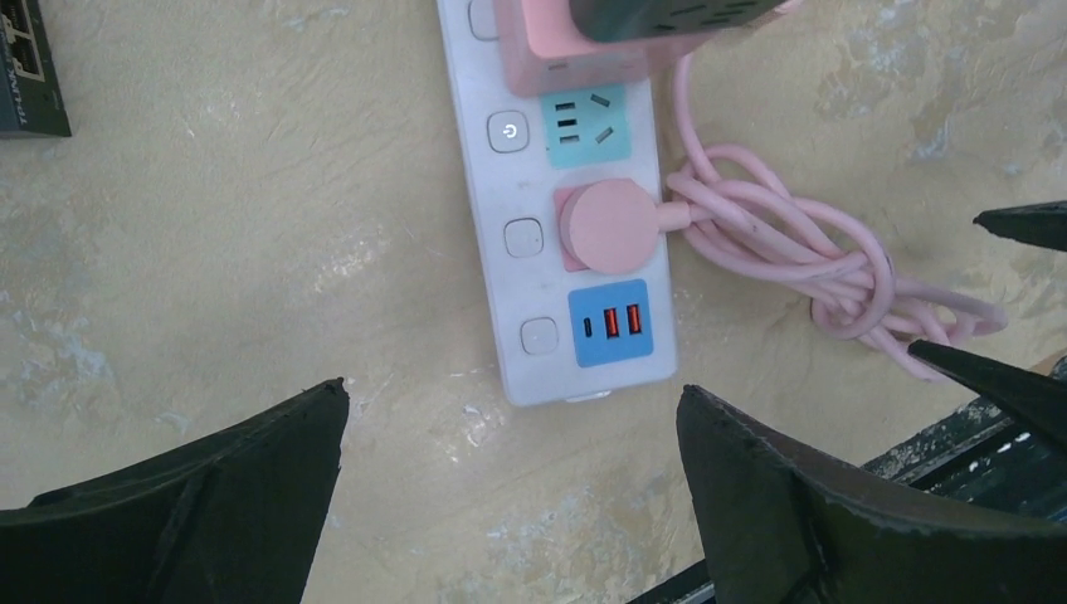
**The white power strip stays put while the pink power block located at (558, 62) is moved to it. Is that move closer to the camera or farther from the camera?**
farther

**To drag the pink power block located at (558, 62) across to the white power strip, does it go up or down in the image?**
down

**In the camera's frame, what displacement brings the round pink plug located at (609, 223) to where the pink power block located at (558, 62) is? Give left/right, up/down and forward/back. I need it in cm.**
left 2.1, up 3.9, back 5.1

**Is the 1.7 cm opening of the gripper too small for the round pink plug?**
yes

